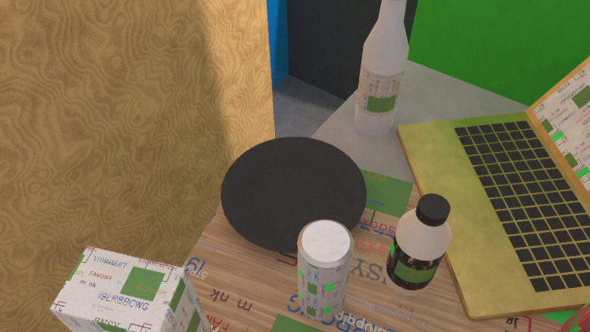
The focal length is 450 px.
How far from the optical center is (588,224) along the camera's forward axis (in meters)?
0.57

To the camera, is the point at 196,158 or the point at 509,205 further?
the point at 196,158

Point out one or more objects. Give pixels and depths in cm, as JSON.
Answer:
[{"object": "can", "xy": [323, 268], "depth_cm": 40.6}, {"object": "laptop", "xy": [530, 194], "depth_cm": 60.2}, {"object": "plate", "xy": [291, 191], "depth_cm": 62.0}, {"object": "bottle", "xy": [383, 64], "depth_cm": 59.3}]

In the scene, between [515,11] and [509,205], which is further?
[515,11]

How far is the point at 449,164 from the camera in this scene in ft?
2.09

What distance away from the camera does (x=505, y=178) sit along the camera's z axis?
61.8 cm

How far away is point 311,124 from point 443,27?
1076mm

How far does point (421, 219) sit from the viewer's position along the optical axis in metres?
0.43

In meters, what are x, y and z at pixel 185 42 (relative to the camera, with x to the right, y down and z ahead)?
(-0.199, -0.224, 0.813)

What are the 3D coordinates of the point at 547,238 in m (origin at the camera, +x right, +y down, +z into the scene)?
(0.309, 0.088, 0.558)

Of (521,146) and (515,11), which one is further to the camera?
(515,11)

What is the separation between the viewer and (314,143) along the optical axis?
65.3cm

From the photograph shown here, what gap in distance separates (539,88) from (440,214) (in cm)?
51.8

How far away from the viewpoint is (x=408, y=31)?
1579 mm

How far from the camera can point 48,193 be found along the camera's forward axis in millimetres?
711

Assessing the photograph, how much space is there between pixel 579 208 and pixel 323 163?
33.4 cm

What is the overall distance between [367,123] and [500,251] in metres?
0.25

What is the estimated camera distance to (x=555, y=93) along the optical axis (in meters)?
0.67
